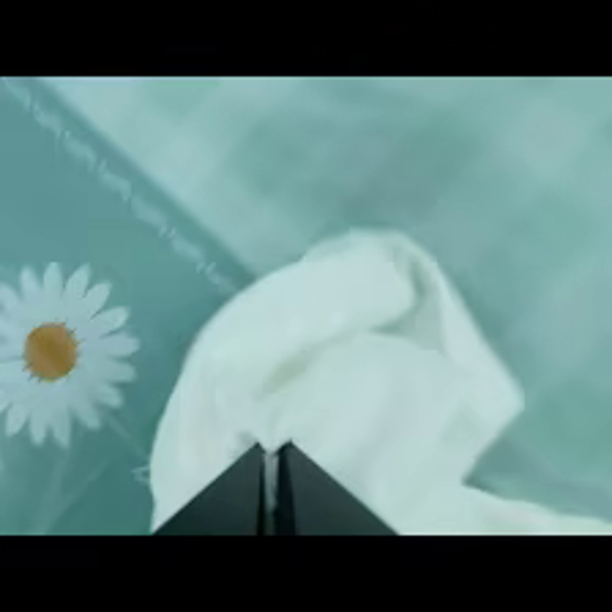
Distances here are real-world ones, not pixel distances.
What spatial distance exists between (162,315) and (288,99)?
0.161 meters

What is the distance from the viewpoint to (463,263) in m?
0.367

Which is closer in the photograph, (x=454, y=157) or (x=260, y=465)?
(x=260, y=465)

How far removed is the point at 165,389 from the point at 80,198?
145 mm

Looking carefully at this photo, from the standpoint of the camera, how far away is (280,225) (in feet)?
1.297

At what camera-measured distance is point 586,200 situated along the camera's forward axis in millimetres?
356

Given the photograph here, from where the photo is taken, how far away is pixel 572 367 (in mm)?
349

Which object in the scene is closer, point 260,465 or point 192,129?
point 260,465

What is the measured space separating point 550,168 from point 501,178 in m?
0.027

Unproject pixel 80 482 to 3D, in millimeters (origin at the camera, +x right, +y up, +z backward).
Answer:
(-119, -92, -403)

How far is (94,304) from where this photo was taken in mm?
413

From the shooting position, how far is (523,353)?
35.7 cm

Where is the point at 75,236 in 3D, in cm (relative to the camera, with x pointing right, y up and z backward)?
(-12.8, 7.0, -42.2)

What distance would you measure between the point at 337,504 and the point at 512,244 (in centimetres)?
26.6

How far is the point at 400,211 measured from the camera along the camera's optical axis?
377 millimetres

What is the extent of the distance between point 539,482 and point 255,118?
0.916 feet

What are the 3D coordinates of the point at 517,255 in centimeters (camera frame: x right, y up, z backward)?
(14.5, 4.9, -36.1)

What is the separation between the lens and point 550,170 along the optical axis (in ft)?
1.182

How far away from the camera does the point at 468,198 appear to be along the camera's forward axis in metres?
0.368

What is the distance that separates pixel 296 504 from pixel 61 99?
389 mm

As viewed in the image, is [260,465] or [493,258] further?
[493,258]
